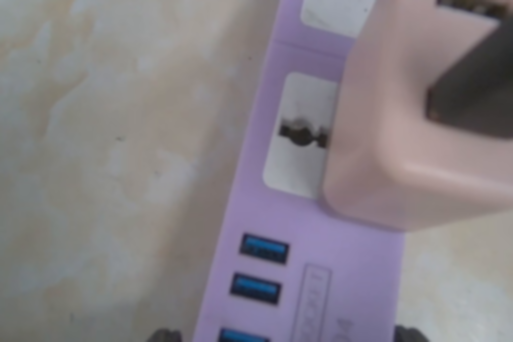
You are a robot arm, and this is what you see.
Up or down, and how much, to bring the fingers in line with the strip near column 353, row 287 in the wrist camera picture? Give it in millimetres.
Up 22 mm
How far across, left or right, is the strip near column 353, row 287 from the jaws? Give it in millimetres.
Right 20 mm
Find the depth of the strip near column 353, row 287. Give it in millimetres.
80 mm
